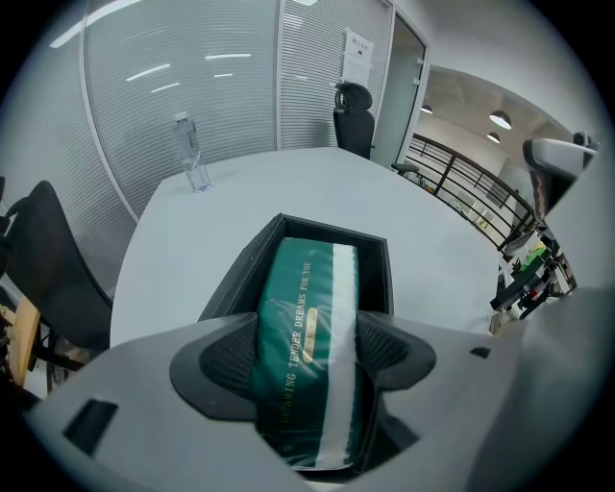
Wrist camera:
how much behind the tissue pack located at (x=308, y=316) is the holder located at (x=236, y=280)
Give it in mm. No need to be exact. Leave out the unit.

21

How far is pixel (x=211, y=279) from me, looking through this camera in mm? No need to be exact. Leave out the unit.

199

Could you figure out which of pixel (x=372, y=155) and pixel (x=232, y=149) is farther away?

pixel (x=372, y=155)

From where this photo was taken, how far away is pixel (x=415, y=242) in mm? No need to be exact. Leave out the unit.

279

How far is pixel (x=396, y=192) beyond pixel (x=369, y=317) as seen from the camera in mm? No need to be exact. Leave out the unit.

359

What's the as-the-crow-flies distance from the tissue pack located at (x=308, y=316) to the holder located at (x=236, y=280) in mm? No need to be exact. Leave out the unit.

62

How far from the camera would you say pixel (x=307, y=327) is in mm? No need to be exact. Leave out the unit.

81

